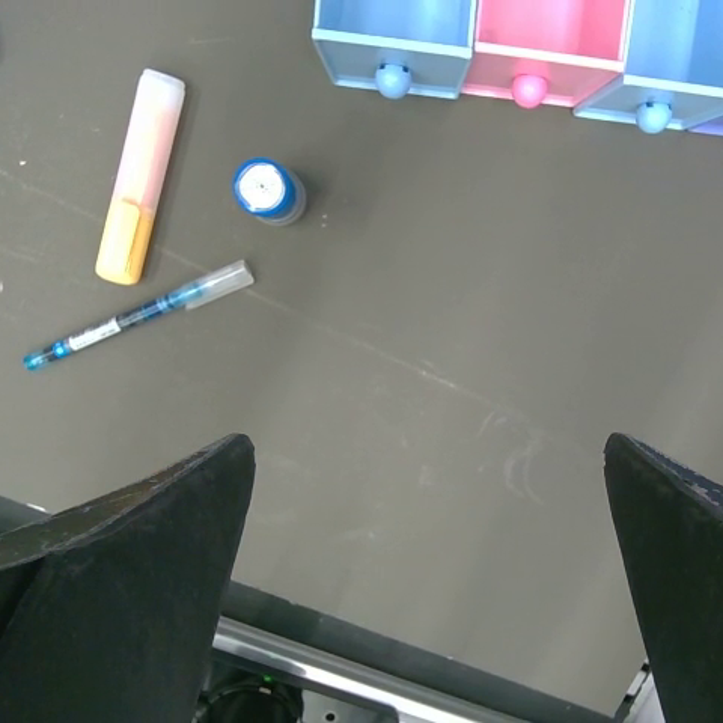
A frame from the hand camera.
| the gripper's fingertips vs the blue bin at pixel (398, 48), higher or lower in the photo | lower |
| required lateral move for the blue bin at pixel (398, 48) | left |
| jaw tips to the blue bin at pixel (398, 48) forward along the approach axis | 20.1cm |
